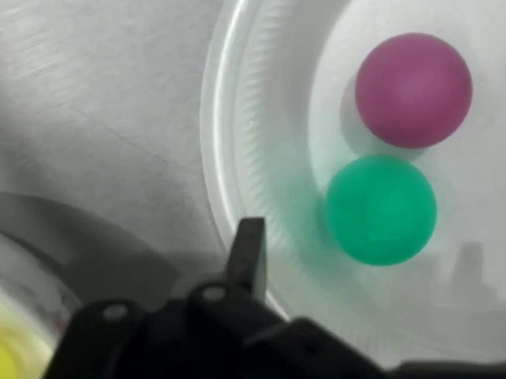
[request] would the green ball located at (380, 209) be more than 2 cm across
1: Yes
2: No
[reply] 1: Yes
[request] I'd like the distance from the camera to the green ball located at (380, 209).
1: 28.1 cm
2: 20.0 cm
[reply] 2: 20.0 cm
